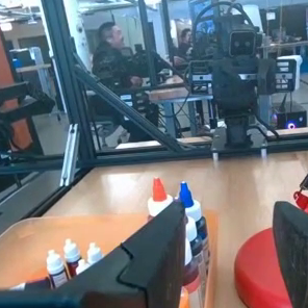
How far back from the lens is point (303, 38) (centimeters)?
Maybe 340.8 centimeters.

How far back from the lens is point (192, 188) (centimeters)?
Maybe 60.6 centimeters.

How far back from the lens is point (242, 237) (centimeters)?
Maybe 42.9 centimeters.

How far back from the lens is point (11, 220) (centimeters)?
Maybe 60.2 centimeters.

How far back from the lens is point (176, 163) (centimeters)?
Maybe 75.1 centimeters.

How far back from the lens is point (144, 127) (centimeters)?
Maybe 76.3 centimeters.

